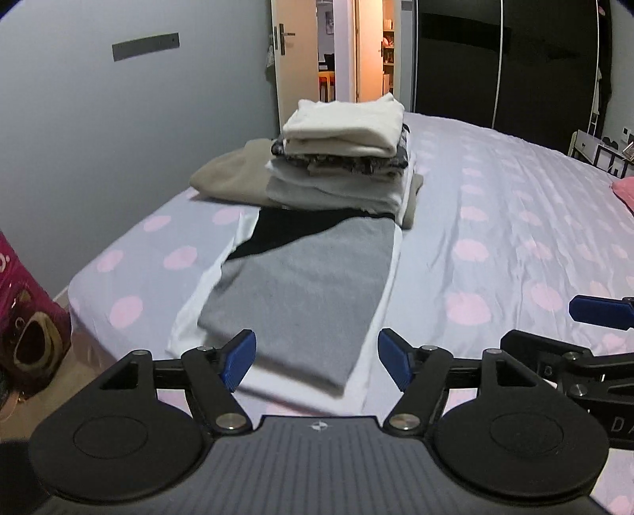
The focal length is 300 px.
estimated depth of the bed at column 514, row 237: 21.7 in.
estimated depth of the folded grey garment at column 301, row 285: 14.3 in.
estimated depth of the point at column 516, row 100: 74.7 in.
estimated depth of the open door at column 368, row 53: 139.7 in.
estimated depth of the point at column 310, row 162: 20.7 in.
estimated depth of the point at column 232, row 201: 26.7 in.
